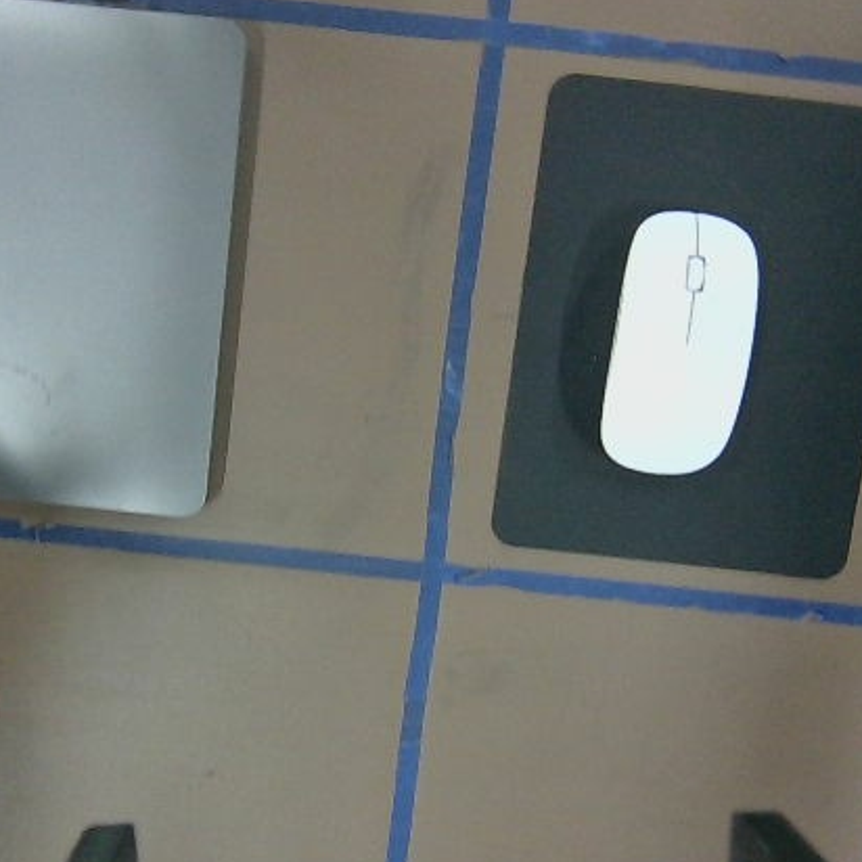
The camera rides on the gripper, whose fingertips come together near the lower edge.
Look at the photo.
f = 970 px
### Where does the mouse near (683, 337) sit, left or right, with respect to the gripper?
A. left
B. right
B. right

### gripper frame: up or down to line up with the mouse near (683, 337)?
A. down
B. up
B. up

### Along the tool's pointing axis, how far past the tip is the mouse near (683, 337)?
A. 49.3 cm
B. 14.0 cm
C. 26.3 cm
C. 26.3 cm

